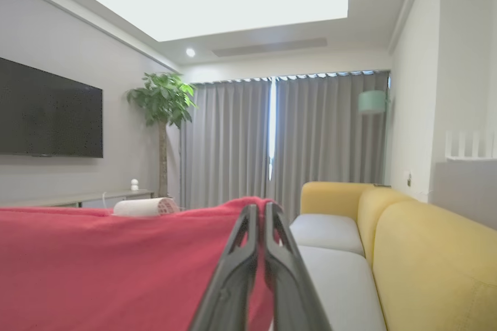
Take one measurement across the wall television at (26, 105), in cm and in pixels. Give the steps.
Real span ≈ 69.7 cm
Opposite edges: (24, 155), (28, 66)
Span in pixels = √((28 - 24)² + (155 - 66)²) = 89 px
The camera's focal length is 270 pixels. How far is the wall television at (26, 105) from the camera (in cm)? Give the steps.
Distance = focal length · real span / span in pixels = 270 · 69.7 / 89 = 211.4 cm
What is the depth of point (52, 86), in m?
2.255
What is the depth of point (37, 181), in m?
2.253
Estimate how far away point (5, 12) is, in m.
1.939
